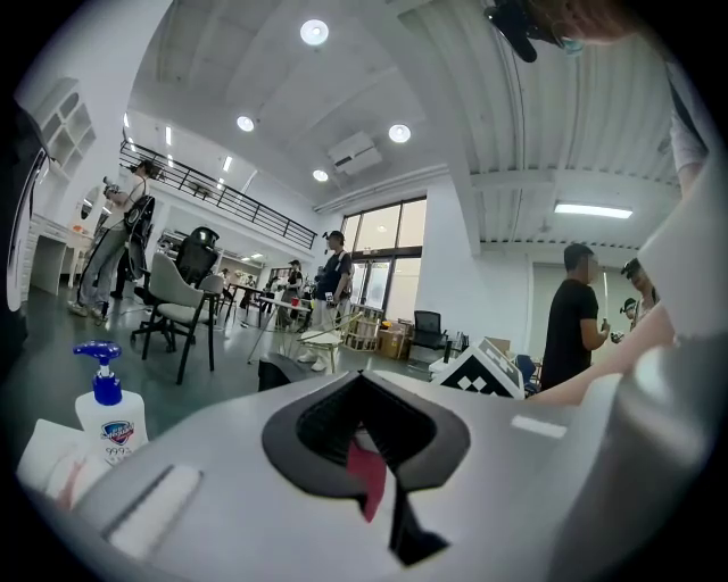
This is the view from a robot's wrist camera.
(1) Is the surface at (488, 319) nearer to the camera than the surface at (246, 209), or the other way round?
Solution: The surface at (488, 319)
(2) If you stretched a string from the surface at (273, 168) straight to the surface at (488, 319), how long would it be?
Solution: 7.68 m
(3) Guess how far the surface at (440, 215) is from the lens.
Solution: 3.87 m
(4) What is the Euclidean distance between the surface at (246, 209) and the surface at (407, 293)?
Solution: 5.65 m
